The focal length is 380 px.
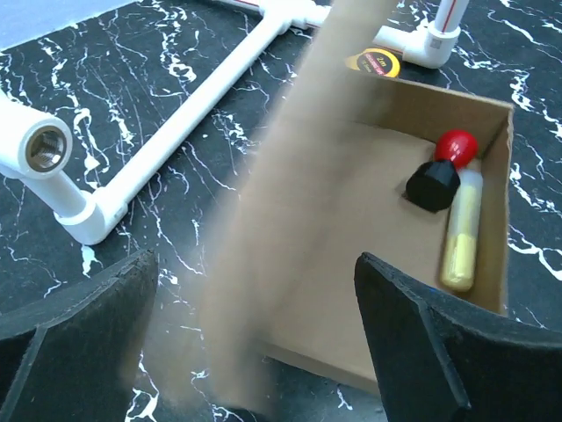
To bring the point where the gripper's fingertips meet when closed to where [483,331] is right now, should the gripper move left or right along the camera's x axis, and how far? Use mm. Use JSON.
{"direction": "right", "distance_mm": 49}

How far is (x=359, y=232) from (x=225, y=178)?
0.140 metres

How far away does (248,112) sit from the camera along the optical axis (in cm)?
42.2

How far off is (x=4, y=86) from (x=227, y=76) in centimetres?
28.3

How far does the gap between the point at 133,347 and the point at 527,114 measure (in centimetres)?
45.7

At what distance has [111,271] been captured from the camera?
117mm

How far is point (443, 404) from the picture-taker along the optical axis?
0.080 m

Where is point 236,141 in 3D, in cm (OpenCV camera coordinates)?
(-4.7, -7.4, 40.0)

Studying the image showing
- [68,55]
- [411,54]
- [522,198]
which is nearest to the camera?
[522,198]

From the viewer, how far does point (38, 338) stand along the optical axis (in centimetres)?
6.8

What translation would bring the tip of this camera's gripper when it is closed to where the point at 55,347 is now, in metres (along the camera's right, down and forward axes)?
(-0.035, 0.009, -0.075)

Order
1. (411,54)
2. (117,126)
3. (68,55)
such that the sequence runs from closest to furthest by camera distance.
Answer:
(117,126) < (411,54) < (68,55)

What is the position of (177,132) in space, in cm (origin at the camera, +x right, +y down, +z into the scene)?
(-10.4, -7.9, 37.8)

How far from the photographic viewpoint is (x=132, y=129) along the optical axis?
41.0 centimetres

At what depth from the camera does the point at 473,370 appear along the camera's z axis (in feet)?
0.229

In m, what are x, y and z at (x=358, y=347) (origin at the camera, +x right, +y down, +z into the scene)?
(0.059, 0.105, 0.292)

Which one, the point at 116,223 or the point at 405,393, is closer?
the point at 405,393

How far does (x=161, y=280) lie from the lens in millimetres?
320

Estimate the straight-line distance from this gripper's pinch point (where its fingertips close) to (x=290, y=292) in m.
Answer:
0.173

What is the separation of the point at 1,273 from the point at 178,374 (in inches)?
7.46

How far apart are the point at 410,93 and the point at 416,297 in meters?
0.312

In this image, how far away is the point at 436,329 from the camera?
0.276ft

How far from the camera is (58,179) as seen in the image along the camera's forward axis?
26.0 cm

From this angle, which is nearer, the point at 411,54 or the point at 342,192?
the point at 342,192

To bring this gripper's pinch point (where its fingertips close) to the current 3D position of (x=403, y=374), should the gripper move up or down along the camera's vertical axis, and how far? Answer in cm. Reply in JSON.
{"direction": "down", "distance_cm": 2.4}

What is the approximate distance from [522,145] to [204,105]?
0.330 m

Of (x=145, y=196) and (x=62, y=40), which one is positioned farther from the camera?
(x=62, y=40)
